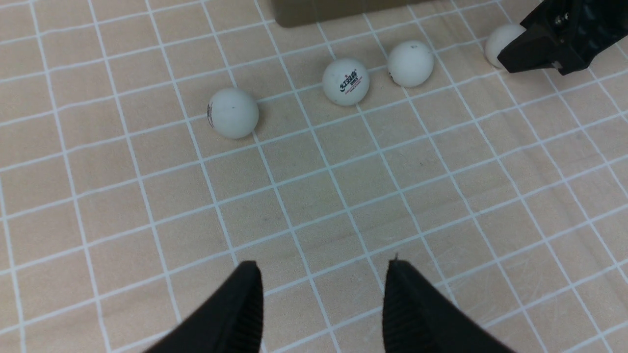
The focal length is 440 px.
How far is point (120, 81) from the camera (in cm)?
37.6
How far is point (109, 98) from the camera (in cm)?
36.9
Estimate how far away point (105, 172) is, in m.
0.344
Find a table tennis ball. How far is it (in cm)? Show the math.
Position in the image: (345, 75)
Opposite edges: (343, 58), (348, 105)
Span in the image = sqrt((348 - 343)^2 + (105 - 58)^2) = 47 px
True span ≈ 3.8 cm
Depth = focal length * true span / span in the image = 440 * 3.8 / 47 = 35.6 cm
